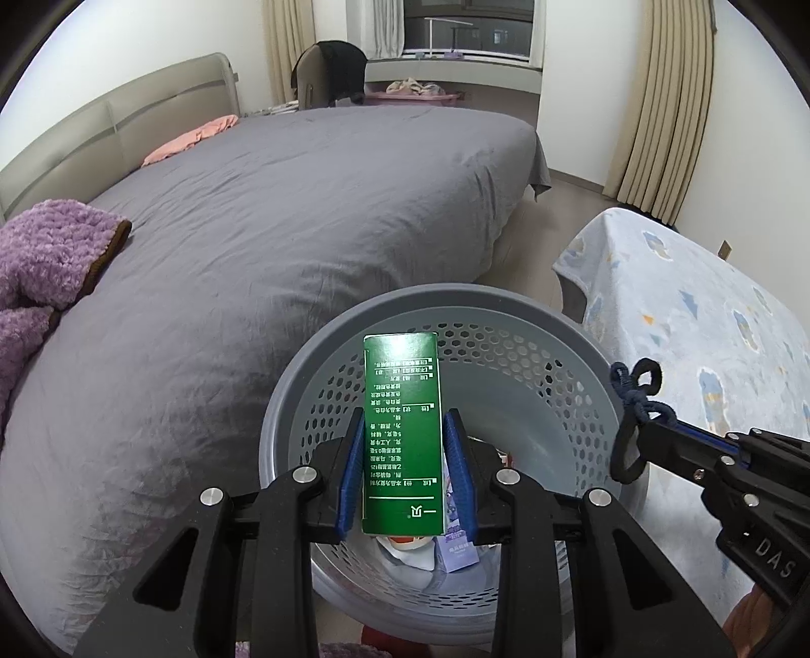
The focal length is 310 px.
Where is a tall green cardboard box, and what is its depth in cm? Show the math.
Location: (402, 435)
Edge pixels: (365, 434), (442, 434)
Apparent size = 442 − 365 = 77 px
Actual size ≈ 2.8 cm
Distance from the camera = focal length × actual size ÷ apparent size = 310 × 2.8 ÷ 77 = 11.3 cm
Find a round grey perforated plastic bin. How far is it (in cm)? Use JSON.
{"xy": [531, 355], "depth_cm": 27.4}
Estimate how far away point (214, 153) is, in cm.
78.4
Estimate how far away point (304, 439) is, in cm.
21.4
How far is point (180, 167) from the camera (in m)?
0.75
